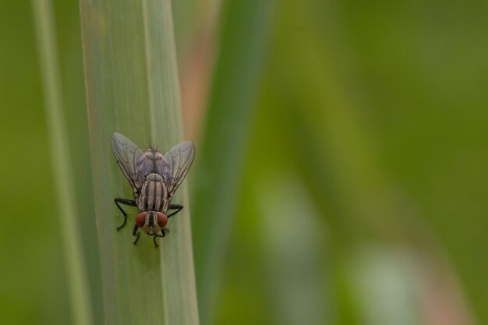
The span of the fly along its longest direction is 0.4 in.
